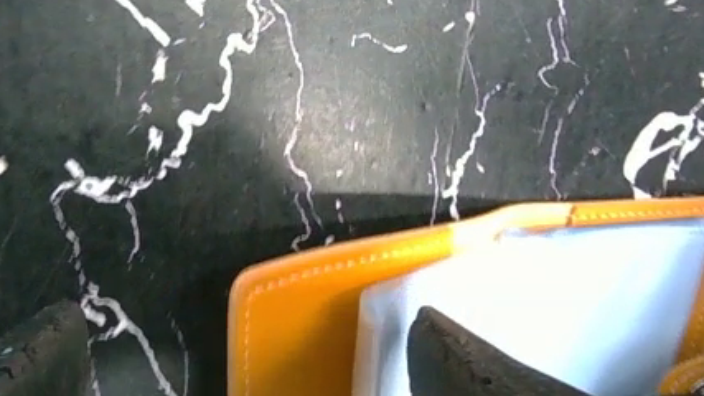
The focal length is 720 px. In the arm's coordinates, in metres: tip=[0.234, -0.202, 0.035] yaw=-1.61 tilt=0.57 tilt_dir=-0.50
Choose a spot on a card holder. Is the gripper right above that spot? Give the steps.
Card holder: pixel (295, 297)
Where the gripper would land: (229, 293)
Gap right in the image ≈ 0.015 m
Gap up in the image ≈ -0.002 m
Image right, in the arm's axes = (cos(yaw), sin(yaw)) = (cos(-1.61), sin(-1.61)) = (-0.039, -0.999)
Image up, in the arm's axes = (-sin(yaw), cos(yaw)) = (0.999, -0.039)
Move = gap right · image right + gap up · image up = 0.015 · (-0.039, -0.999) + (-0.002) · (0.999, -0.039) = (-0.003, -0.015) m
Goal = tip + move = (0.234, -0.202) + (-0.003, -0.015) = (0.231, -0.217) m
Distance to move = √((-0.003)² + (-0.015)²) = 0.015 m
Lined up (within 0.02 m)? 0.015 < 0.02, so yes
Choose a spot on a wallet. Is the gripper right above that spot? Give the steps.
Wallet: pixel (615, 259)
Where the gripper would land: (229, 293)
Gap right in the image ≈ 0.105 m
Gap up in the image ≈ -0.004 m
Image right, in the arm's axes = (cos(yaw), sin(yaw)) = (cos(-1.61), sin(-1.61)) = (-0.039, -0.999)
Image up, in the arm's axes = (-sin(yaw), cos(yaw)) = (0.999, -0.039)
Move = gap right · image right + gap up · image up = 0.105 · (-0.039, -0.999) + (-0.004) · (0.999, -0.039) = (-0.008, -0.105) m
Goal = tip + move = (0.234, -0.202) + (-0.008, -0.105) = (0.226, -0.307) m
Distance to move = √((-0.008)² + (-0.105)²) = 0.105 m
Lined up (within 0.02 m)? 0.105 ≥ 0.02, so no
